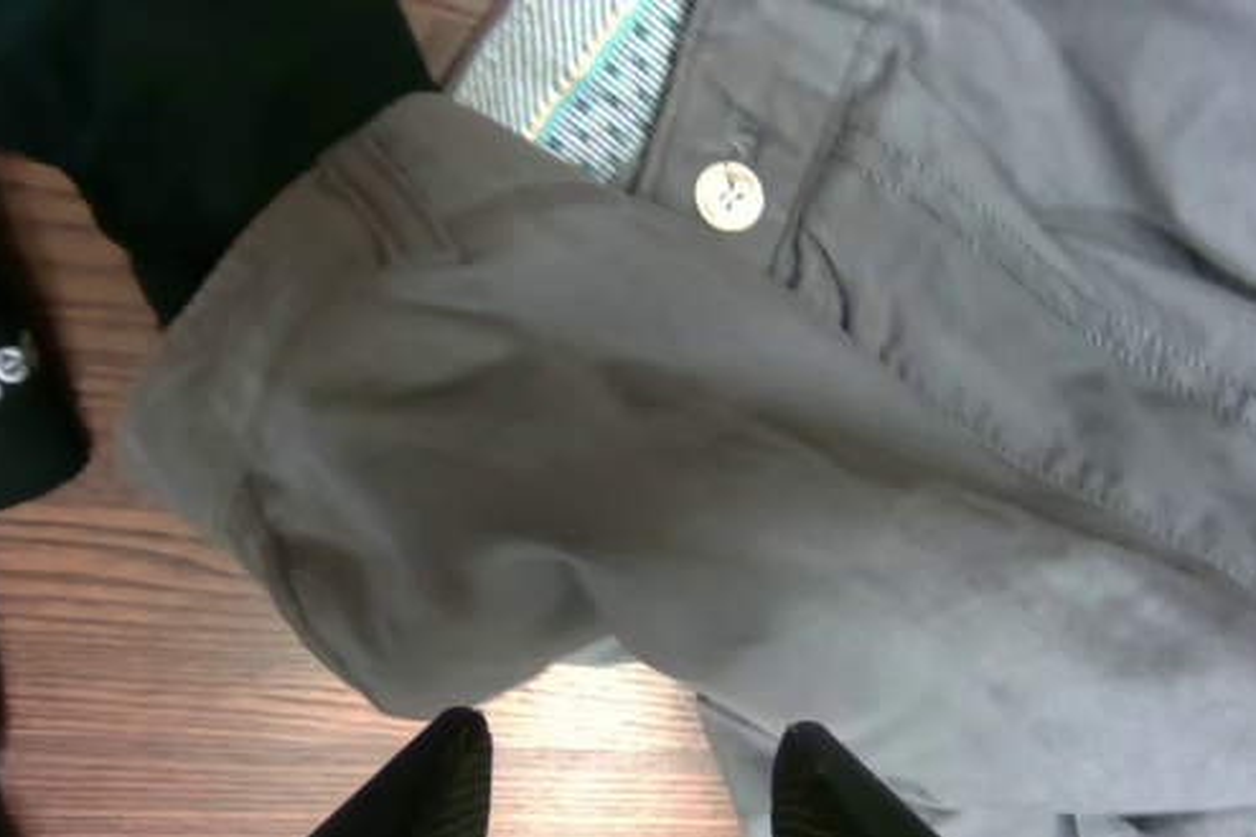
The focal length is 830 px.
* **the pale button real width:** 0.017 m
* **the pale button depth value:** 0.196 m
